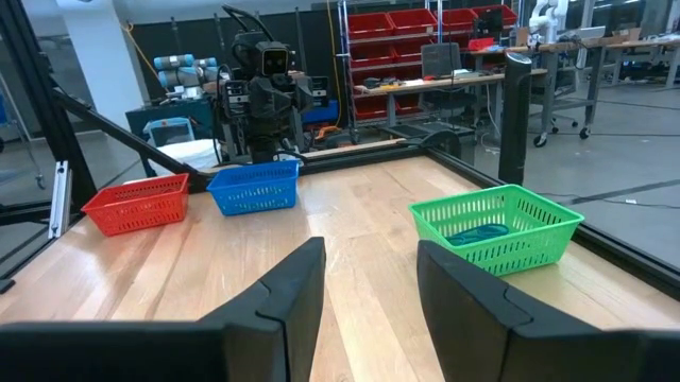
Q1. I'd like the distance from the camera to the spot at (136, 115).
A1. 248.6 cm

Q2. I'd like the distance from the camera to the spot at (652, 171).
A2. 263.6 cm

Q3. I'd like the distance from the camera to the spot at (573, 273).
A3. 35.7 cm

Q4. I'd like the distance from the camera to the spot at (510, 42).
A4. 375.9 cm

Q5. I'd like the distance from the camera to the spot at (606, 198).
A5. 230.9 cm

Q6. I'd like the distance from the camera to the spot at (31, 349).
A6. 3.5 cm

